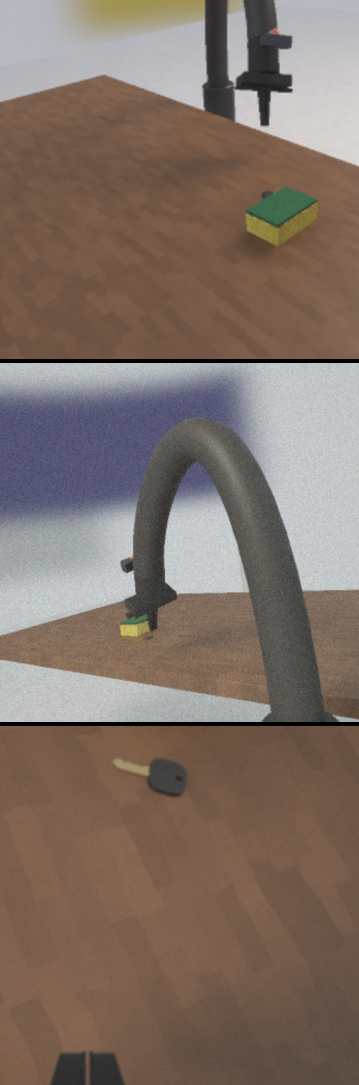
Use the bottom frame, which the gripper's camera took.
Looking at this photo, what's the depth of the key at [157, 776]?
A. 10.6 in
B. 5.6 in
A
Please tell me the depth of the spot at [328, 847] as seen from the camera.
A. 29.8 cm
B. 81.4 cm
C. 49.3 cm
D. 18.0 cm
A
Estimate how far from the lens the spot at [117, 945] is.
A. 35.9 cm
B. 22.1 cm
B
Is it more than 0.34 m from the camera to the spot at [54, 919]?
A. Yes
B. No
B
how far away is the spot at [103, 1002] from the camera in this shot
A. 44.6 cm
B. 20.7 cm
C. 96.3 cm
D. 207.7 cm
B
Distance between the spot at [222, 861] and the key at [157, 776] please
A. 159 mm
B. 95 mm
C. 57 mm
C
